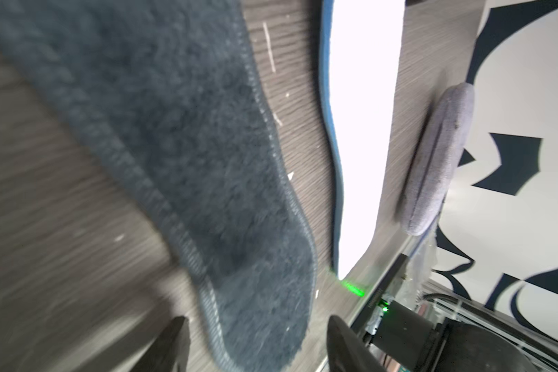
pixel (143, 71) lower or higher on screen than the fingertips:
higher
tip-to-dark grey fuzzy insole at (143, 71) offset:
left: 27 millimeters, up: 89 millimeters, forward: 2 millimeters
